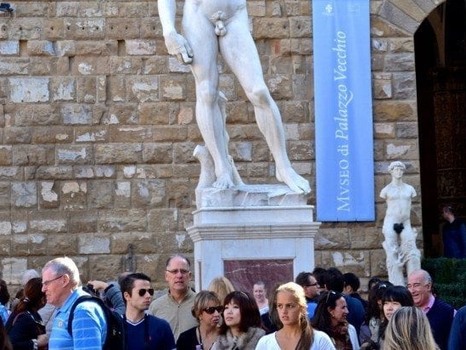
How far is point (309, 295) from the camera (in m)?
12.242
